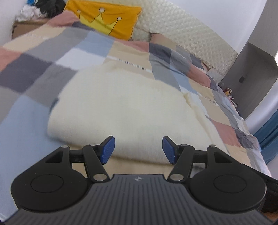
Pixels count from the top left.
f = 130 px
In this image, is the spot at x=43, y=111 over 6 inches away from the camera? yes
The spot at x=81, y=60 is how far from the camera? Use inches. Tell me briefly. 18.0 inches.
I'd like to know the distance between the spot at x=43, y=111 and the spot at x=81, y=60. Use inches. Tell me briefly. Just about 11.5 inches.
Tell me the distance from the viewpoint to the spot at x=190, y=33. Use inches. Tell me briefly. Roughly 40.4 inches.
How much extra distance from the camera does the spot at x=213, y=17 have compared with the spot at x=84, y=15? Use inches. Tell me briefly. 7.9 inches more distance.
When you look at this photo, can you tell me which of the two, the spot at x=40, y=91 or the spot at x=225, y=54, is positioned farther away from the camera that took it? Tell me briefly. Farther: the spot at x=225, y=54
